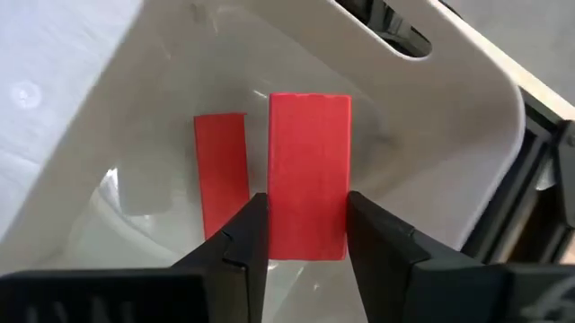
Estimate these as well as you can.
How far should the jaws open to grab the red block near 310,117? 1.1 inches or so.
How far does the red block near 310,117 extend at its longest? I make the red block near 310,117 about 2.2 inches.
